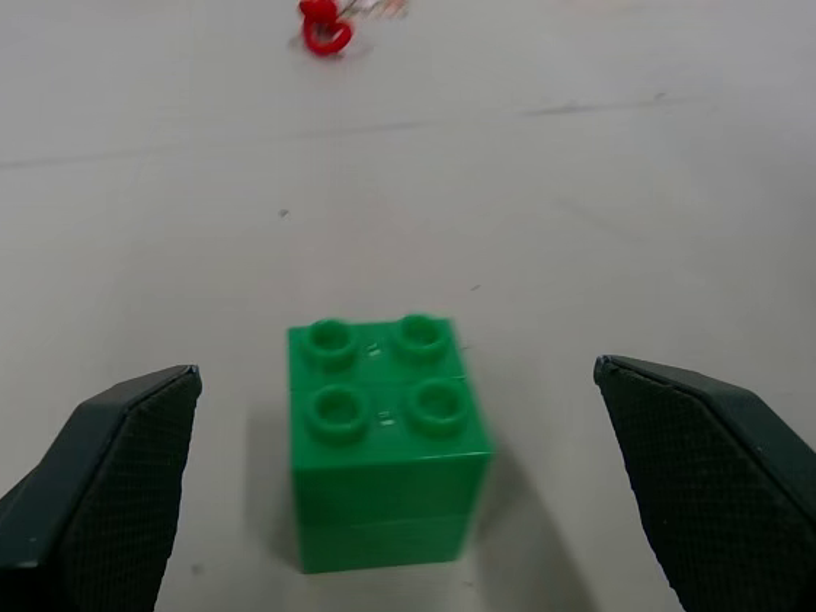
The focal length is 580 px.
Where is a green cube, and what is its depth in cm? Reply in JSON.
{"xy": [386, 438], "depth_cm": 9.5}
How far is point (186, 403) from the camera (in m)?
0.095
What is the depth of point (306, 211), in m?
0.193
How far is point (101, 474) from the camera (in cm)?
6.3
